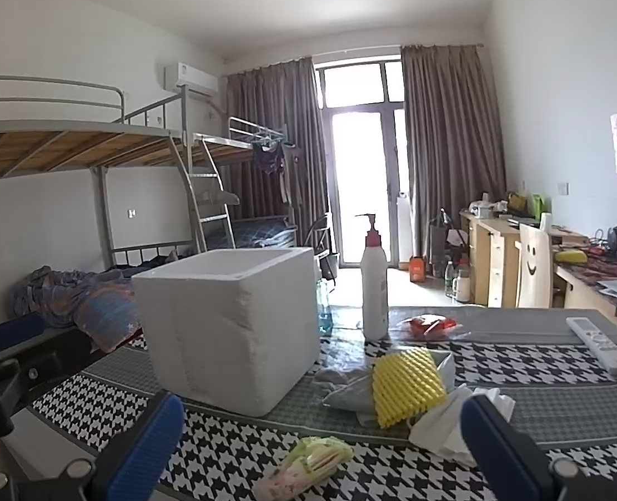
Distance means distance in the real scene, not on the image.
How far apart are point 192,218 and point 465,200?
2.927 m

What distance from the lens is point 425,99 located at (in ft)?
11.584

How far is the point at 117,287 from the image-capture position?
4.947ft

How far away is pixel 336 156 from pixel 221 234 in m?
1.700

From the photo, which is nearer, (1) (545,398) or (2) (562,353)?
(1) (545,398)

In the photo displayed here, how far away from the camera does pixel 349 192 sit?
4.180 metres

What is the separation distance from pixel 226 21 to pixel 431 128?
2666 mm

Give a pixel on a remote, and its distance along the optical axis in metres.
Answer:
[598,344], 0.356 metres

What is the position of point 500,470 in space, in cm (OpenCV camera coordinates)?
(5.2, 5.7, 6.7)

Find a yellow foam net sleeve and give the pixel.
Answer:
(407, 388)

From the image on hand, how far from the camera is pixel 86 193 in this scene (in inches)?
92.81

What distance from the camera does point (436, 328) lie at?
494mm

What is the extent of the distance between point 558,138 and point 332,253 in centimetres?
260.4

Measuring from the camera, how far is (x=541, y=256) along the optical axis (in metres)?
1.004

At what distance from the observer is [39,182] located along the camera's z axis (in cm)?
190.0

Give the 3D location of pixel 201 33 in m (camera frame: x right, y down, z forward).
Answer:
(-1.296, -2.684, 3.386)

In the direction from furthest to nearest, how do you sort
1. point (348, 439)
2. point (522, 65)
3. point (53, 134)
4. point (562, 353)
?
point (522, 65) > point (53, 134) > point (562, 353) > point (348, 439)

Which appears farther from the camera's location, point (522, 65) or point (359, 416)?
point (522, 65)

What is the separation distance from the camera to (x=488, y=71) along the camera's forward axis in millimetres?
3223

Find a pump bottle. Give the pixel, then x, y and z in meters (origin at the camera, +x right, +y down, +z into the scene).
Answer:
(375, 285), at (0.100, 0.052, 0.506)
